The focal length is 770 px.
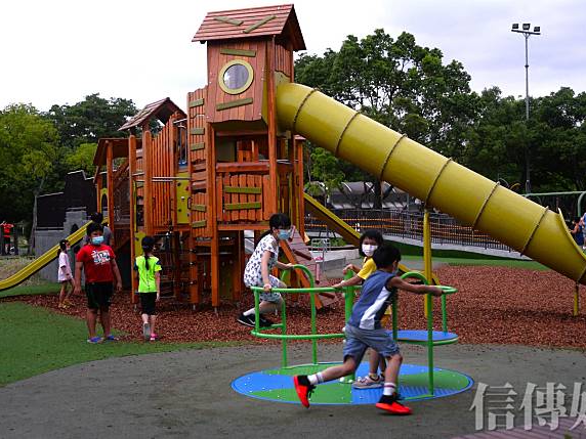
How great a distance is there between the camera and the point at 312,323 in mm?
8632

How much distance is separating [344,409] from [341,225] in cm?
1333

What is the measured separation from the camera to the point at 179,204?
16.5m

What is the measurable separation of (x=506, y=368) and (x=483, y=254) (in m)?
22.5

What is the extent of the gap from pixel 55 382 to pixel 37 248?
18277 millimetres

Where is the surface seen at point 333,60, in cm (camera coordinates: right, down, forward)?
(252, -988, 4787)

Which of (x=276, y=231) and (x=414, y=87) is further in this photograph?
(x=414, y=87)

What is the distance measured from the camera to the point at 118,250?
65.1 ft

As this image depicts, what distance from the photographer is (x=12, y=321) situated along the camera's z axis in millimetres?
14623

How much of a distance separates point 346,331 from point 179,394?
1.93 metres

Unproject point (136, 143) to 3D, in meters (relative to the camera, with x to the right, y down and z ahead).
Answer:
(-3.76, -1.83, 18.55)

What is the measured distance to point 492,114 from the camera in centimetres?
5466

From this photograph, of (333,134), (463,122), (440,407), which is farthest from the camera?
(463,122)

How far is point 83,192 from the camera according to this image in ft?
88.2

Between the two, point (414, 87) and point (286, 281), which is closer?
point (286, 281)

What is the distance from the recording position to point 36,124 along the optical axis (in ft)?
129

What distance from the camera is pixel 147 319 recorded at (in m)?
12.1

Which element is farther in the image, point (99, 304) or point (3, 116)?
point (3, 116)

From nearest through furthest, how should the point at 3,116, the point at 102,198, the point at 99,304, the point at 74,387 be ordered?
the point at 74,387, the point at 99,304, the point at 102,198, the point at 3,116

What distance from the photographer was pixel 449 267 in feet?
87.0

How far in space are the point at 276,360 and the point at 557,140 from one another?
42.9 metres

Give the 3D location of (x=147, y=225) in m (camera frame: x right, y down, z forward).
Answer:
(-3.08, 0.13, 16.26)

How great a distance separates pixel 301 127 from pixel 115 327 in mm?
5239
